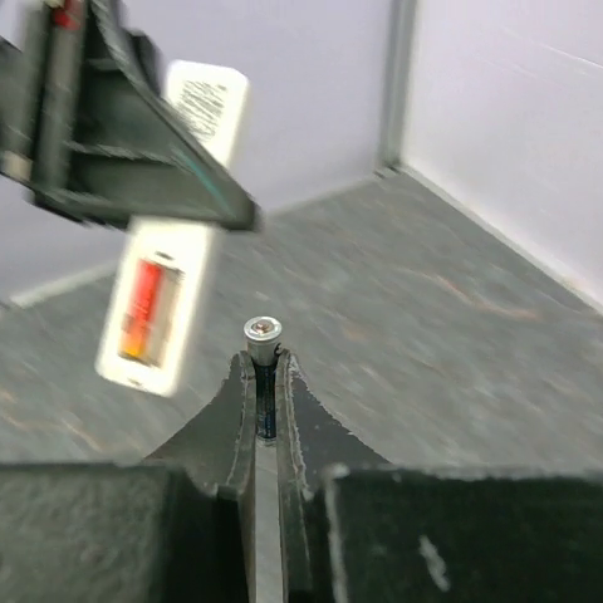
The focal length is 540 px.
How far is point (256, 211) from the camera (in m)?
0.238
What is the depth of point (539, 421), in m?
0.529
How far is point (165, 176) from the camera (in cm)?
23.6
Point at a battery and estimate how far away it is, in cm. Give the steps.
Pixel: (145, 333)
Edges: (138, 361), (162, 264)
Span in pixels = √((162 − 138)² + (361 − 264)²) = 100 px
Actual span ≈ 4.5 cm
Distance = focal length × actual span / span in pixels = 540 × 4.5 / 100 = 24.3 cm
